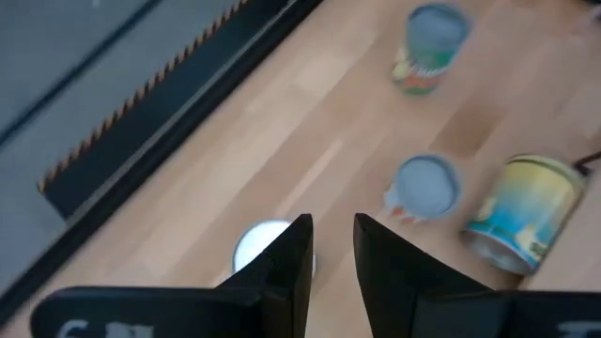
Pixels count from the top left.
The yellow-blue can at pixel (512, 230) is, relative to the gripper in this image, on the right.
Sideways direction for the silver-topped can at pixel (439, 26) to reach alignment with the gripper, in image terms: left.
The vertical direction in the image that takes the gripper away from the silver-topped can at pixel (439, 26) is down.
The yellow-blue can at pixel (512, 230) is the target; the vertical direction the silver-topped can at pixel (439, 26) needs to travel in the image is down.
